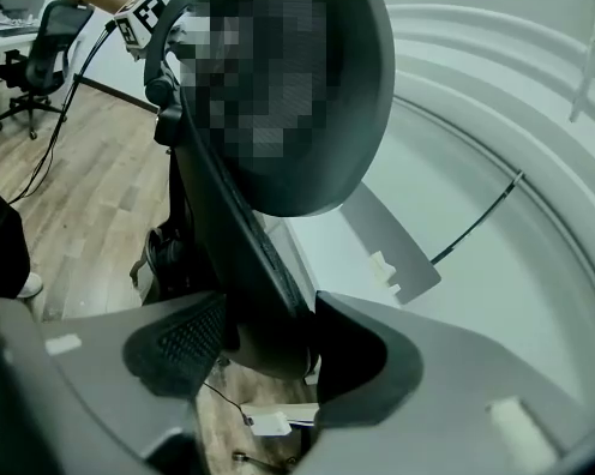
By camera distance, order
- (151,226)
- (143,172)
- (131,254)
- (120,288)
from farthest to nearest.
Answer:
(143,172)
(151,226)
(131,254)
(120,288)

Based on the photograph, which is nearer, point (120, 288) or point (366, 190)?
point (120, 288)

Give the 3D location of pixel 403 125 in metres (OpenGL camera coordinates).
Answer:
(0.873, 0.848, -1.185)

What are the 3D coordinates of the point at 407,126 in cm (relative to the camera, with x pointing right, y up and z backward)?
(88.7, 82.3, -116.2)

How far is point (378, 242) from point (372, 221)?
128 mm

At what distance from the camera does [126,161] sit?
100.2 cm

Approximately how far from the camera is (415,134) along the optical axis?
1120 mm

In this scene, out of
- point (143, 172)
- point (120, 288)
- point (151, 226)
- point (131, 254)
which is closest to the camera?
point (120, 288)

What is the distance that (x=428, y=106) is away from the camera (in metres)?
0.988

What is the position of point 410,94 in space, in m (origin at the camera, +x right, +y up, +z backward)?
(0.921, 1.051, -1.036)

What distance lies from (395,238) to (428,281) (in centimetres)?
26.6

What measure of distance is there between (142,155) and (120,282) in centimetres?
117.1

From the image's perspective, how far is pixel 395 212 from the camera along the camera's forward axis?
3.949 feet

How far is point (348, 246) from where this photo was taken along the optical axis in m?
0.916

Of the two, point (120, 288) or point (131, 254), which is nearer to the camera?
point (120, 288)

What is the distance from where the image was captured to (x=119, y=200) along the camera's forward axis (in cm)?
84.2

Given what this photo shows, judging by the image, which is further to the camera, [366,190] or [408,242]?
[366,190]

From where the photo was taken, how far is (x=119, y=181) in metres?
0.892

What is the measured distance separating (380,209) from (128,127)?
92.69 inches

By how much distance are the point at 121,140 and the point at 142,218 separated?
0.933m

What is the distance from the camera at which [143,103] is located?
4.445ft

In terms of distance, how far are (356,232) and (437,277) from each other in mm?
490

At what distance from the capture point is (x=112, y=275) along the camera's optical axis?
654mm
